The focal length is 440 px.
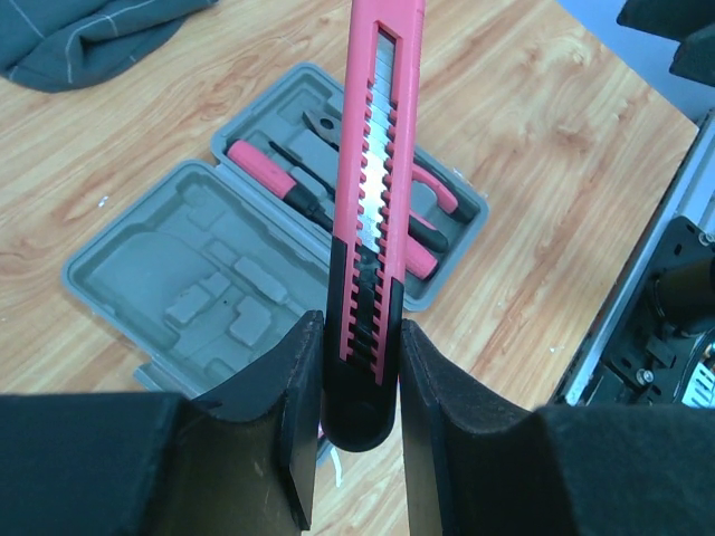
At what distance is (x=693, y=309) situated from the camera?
0.36 meters

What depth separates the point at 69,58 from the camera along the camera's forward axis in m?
0.30

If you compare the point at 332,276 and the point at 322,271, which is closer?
the point at 332,276

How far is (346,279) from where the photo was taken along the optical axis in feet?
0.44

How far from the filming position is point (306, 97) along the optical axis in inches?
14.35

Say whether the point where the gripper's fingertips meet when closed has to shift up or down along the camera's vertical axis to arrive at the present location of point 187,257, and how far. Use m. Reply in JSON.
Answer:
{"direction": "up", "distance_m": 0.029}

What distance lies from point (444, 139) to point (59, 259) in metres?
0.32

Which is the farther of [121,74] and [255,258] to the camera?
[121,74]

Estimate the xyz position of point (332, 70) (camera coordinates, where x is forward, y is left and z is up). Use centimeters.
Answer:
(39.3, 2.9, 18.2)

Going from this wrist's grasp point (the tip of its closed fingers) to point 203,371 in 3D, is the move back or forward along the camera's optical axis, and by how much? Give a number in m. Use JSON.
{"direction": "forward", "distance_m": 0.130}

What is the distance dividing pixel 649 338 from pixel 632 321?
2.1 centimetres

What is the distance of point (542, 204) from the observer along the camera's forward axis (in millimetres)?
411

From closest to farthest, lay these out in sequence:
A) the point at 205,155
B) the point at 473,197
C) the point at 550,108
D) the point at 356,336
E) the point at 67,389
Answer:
the point at 356,336, the point at 67,389, the point at 205,155, the point at 473,197, the point at 550,108

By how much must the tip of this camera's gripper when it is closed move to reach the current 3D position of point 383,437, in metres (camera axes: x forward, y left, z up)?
(-0.013, -0.007, -0.033)

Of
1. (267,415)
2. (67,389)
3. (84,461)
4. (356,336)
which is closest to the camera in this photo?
(84,461)

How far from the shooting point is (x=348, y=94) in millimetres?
133

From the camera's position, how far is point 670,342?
39.3cm

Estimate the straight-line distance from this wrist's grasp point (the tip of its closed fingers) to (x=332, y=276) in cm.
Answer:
2.4

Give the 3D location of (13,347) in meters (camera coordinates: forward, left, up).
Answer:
(0.265, 0.216, -0.047)

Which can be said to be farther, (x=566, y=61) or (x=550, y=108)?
(x=566, y=61)

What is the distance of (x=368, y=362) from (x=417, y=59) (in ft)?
0.31

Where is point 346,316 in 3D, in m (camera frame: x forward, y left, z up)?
(0.133, 0.005, -0.014)

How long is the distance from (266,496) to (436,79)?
0.43m

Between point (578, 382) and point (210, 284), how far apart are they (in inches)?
12.01

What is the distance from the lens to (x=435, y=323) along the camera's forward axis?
34.6 centimetres

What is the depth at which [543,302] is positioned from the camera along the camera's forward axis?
1.243 ft

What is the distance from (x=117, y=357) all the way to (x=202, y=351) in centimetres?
5.4
